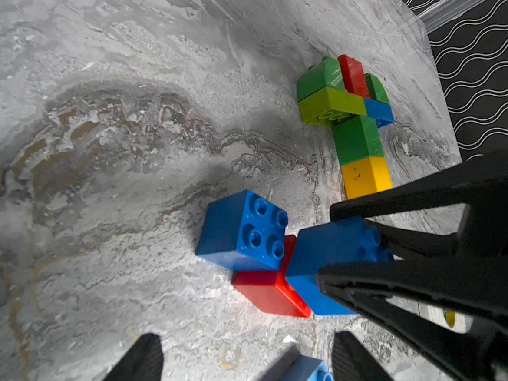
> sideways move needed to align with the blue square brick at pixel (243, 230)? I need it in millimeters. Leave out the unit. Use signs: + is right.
-3
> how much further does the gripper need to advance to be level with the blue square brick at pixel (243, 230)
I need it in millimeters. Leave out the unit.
59
